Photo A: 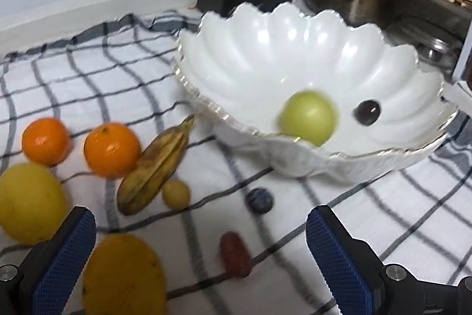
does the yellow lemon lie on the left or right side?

left

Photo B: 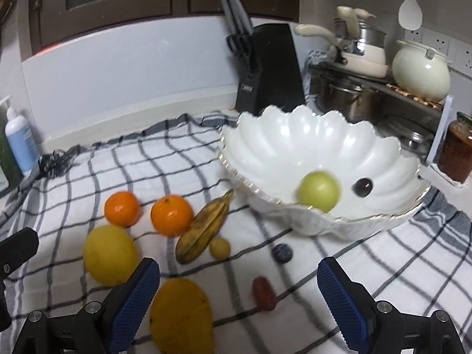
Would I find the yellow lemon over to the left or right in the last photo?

left

